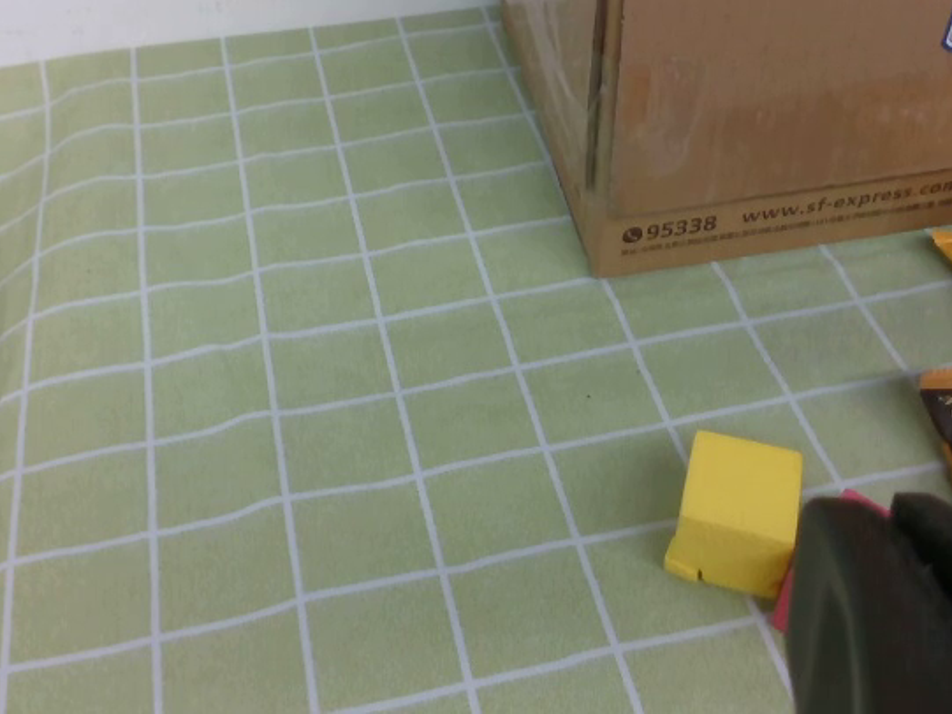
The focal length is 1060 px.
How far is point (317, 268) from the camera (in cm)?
49.2
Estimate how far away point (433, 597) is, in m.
0.374
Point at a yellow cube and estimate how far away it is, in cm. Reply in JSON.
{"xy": [736, 530], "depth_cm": 34.9}
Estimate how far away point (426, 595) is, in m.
0.375
